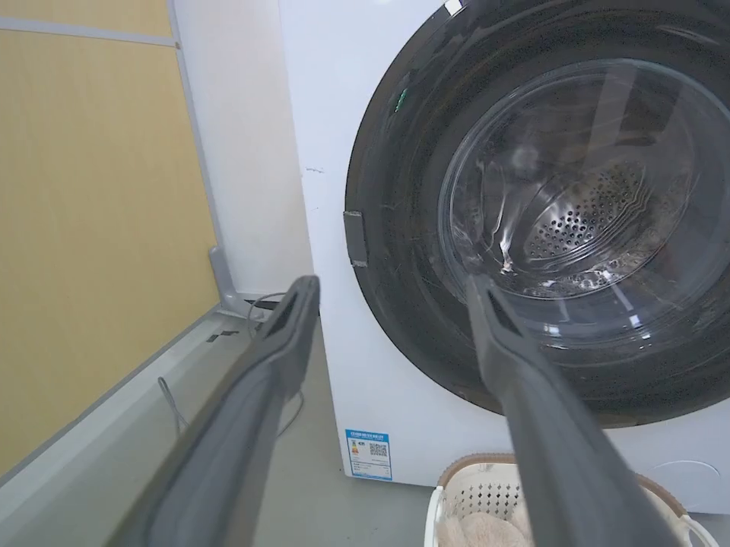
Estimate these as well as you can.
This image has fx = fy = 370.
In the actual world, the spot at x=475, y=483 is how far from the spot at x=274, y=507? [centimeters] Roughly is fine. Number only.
35
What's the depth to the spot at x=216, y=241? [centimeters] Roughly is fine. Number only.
113
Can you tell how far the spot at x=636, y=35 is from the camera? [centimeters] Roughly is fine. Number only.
27
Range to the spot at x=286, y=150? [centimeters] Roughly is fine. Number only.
98
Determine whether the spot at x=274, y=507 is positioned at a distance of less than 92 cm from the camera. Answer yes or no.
Yes.
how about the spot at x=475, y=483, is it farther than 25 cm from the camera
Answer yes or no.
Yes.
